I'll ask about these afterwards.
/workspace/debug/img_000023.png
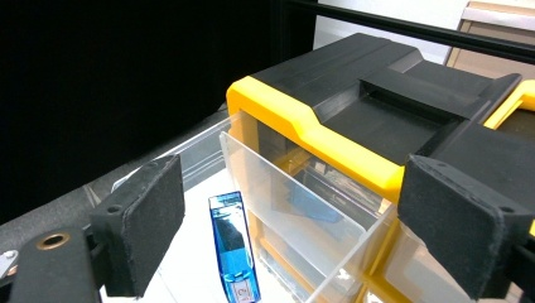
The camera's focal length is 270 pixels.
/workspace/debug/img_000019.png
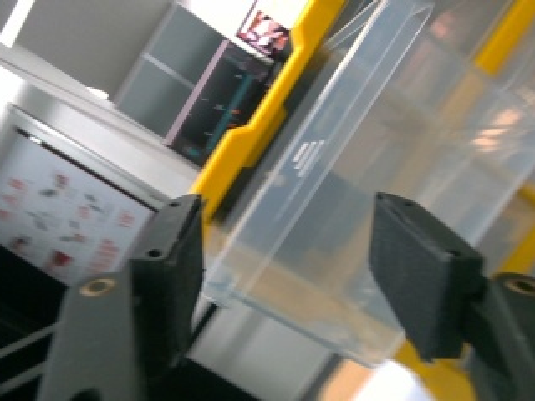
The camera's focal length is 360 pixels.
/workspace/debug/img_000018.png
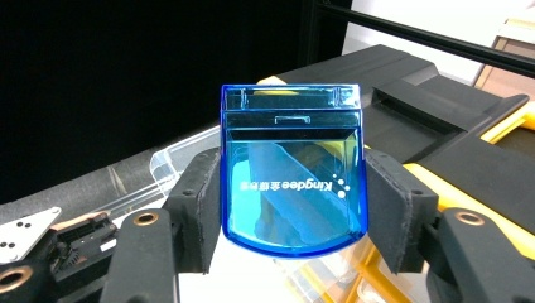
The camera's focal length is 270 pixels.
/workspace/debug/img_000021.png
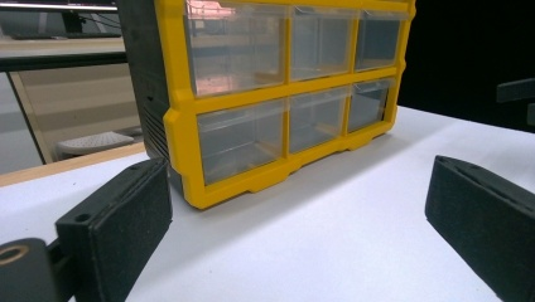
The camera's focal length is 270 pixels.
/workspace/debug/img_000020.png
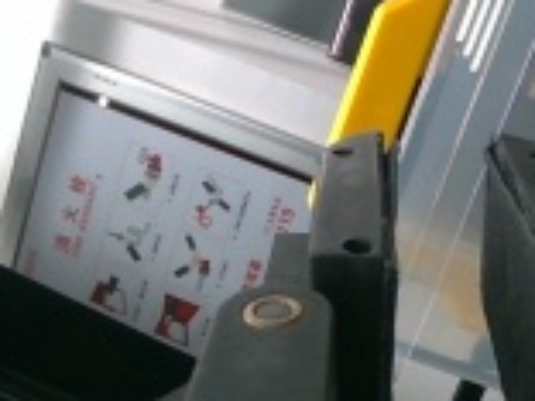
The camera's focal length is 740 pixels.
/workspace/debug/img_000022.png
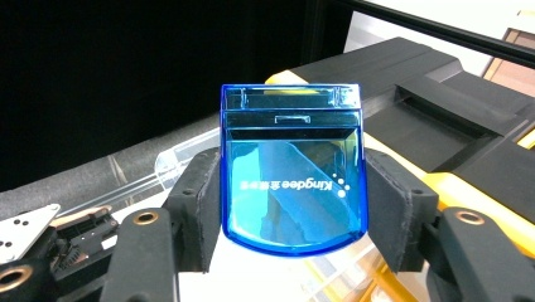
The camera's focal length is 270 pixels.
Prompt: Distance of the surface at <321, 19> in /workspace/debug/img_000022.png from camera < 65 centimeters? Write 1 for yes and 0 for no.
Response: 0

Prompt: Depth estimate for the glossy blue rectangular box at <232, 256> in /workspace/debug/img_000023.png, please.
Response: Somewhere near 15.2 centimeters.

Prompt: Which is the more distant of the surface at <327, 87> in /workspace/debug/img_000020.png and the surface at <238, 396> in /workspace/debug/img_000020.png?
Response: That would be the surface at <327, 87> in /workspace/debug/img_000020.png.

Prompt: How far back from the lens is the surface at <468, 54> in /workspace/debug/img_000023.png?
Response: 108.4 centimeters.

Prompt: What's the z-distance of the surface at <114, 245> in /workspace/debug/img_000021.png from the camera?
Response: The depth is 6.4 centimeters.

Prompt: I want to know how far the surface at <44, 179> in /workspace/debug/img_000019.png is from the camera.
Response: I'd estimate 137.2 centimeters.

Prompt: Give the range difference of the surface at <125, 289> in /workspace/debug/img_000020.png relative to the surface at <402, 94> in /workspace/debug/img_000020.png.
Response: Estimated 148.3 centimeters.

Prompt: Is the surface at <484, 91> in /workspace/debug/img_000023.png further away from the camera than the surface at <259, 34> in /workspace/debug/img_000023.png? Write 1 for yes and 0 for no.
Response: 0

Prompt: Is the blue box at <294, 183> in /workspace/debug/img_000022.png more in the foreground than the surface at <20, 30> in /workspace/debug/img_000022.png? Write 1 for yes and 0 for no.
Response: 1

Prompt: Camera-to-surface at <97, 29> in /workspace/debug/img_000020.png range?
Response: About 155.1 centimeters.

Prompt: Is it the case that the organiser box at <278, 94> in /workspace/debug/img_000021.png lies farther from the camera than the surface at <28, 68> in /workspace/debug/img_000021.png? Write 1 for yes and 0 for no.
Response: 0

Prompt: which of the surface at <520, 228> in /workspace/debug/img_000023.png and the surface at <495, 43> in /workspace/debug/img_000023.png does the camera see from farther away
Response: That would be the surface at <495, 43> in /workspace/debug/img_000023.png.

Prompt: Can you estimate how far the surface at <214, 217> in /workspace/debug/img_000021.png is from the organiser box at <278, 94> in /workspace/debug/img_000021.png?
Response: The distance is about 15.0 centimeters.

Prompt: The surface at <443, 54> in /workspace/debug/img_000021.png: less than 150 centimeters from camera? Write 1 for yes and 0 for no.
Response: 1

